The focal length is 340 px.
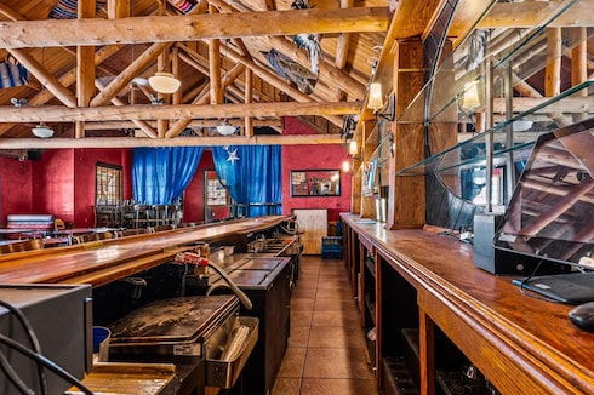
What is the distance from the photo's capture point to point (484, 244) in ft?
3.10

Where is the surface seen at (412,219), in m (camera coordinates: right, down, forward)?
(0.89, 0.18, 2.57)

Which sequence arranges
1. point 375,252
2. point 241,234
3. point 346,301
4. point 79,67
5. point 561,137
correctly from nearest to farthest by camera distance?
point 561,137
point 375,252
point 241,234
point 346,301
point 79,67

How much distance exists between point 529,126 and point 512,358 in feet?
3.82

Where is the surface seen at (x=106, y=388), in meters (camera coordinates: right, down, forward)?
(-0.42, 0.43, 0.75)

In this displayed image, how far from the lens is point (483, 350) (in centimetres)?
59

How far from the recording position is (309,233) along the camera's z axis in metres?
8.70

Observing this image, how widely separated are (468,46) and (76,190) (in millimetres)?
10485

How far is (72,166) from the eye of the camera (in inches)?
383

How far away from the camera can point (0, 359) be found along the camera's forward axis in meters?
0.48

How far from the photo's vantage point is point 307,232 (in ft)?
28.6

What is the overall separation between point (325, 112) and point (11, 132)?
883 centimetres

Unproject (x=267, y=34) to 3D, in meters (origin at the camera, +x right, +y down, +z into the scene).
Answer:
(-0.30, -1.71, 3.75)

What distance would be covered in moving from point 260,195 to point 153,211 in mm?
3372

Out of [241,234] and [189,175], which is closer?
[241,234]

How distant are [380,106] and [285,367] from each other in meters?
2.57

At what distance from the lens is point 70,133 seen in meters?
11.0

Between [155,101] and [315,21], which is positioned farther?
[155,101]

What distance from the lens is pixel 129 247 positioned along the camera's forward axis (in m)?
1.63

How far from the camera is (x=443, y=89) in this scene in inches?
86.0

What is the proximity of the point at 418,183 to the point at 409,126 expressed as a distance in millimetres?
438

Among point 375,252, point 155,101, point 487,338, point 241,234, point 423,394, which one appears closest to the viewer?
point 487,338
